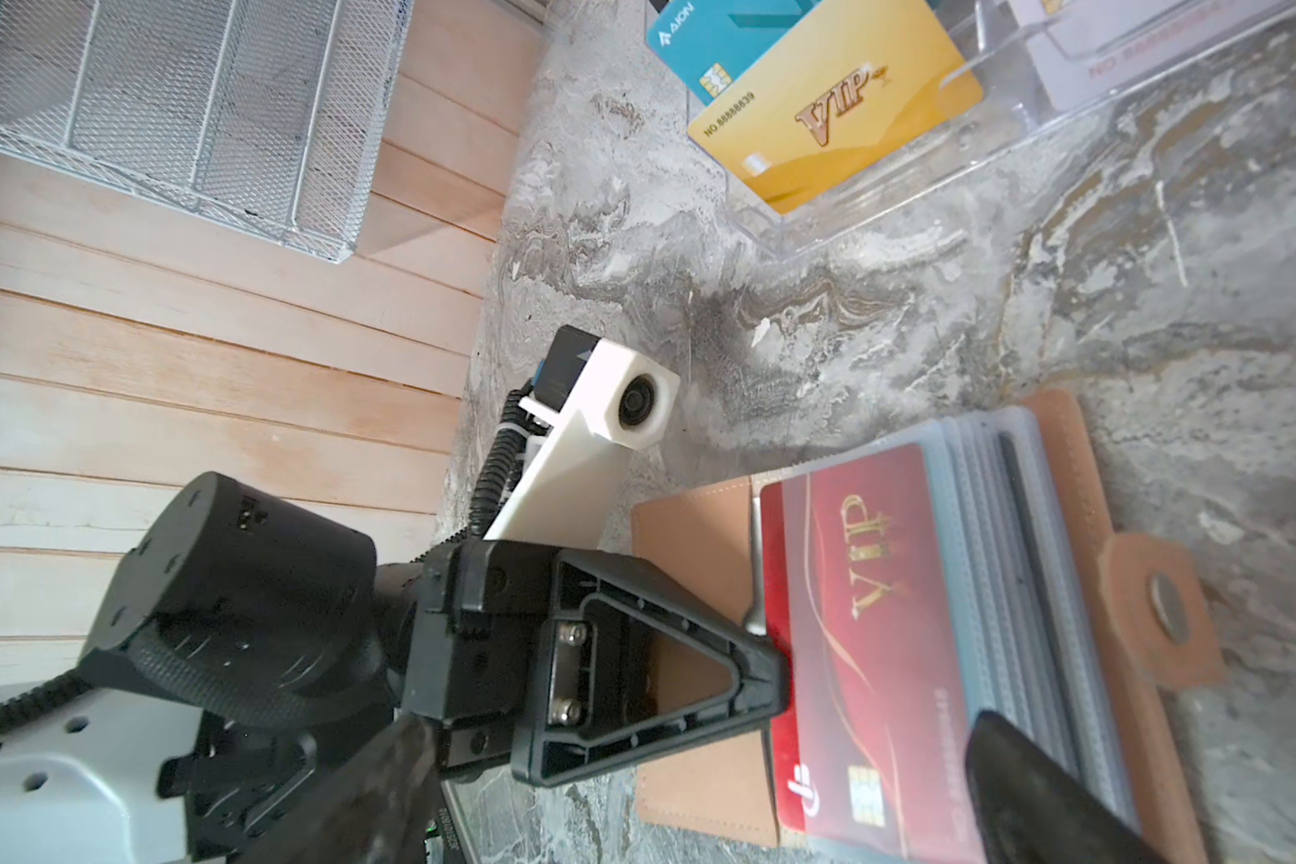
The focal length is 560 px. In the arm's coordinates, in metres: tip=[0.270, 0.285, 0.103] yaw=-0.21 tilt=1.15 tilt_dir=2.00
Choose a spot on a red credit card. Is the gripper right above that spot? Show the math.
Red credit card: at (869, 735)
Where the gripper would land: (893, 717)
Gap right in the image ~ -0.007 m
Gap up in the image ~ -0.005 m
Image right, in the arm's axes = (cos(yaw), sin(yaw)) = (cos(-0.21), sin(-0.21)) = (0.978, -0.208)
Image up, in the arm's axes = (-sin(yaw), cos(yaw)) = (0.208, 0.978)
Move = gap right * image right + gap up * image up = -0.007 * (0.978, -0.208) + (-0.005) * (0.208, 0.978) = (-0.008, -0.003) m
Goal = tip + move = (0.270, 0.285) + (-0.008, -0.003) = (0.262, 0.282) m
Distance to move = sqrt((-0.008)**2 + (-0.003)**2) = 0.009 m
Lined up (within 0.02 m)? 0.009 < 0.02, so yes
